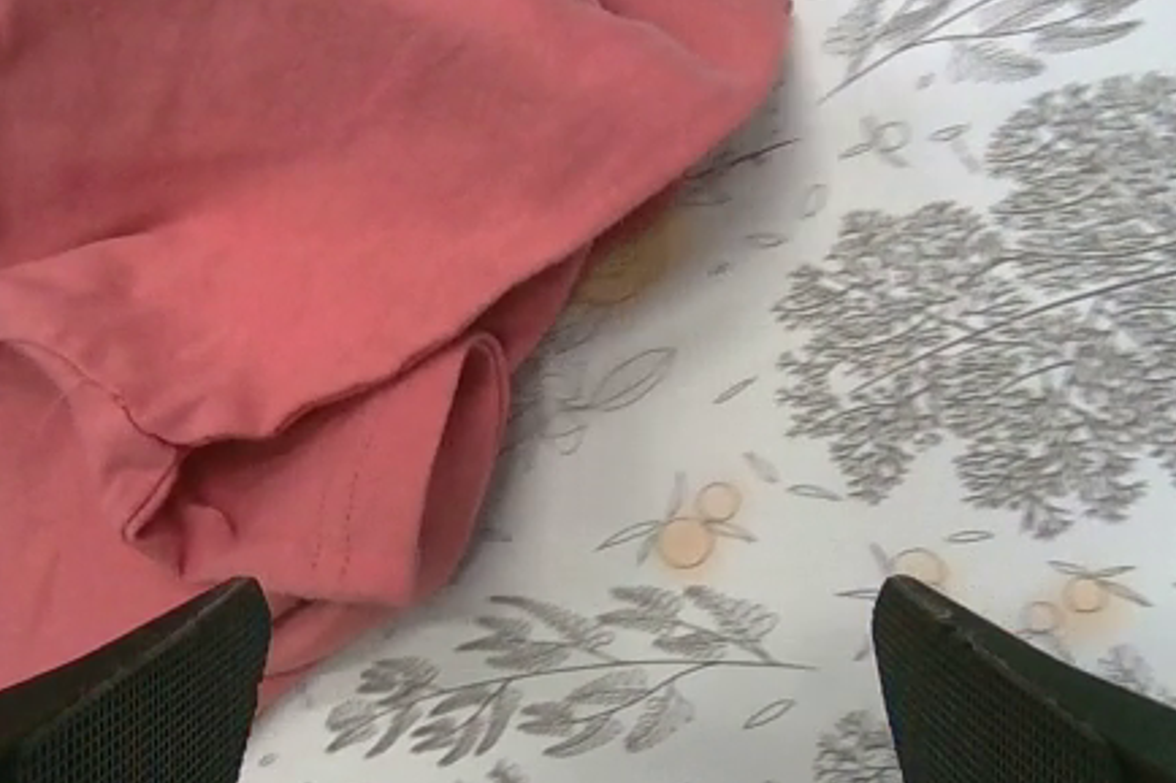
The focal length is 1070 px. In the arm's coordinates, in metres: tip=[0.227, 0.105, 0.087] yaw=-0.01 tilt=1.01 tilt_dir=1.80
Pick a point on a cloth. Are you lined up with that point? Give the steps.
Cloth: pixel (177, 150)
Where the gripper would land if lowered straight down: (698, 592)
Gap right in the picture ≈ -0.099 m
Gap up in the picture ≈ 0.091 m
Picture right, in the arm's axes = (cos(yaw), sin(yaw)) = (cos(-0.01), sin(-0.01)) = (1.000, -0.010)
Picture up, in the arm's axes = (-sin(yaw), cos(yaw)) = (0.010, 1.000)
Move = gap right · picture right + gap up · picture up = -0.099 · (1.000, -0.010) + 0.091 · (0.010, 1.000) = (-0.098, 0.092) m
Target = tip + move = (0.227, 0.105) + (-0.098, 0.092) = (0.129, 0.197) m
Length of the move = √((-0.098)² + 0.092²) = 0.134 m
Lined up (within 0.02 m)? 0.134 ≥ 0.02, so no
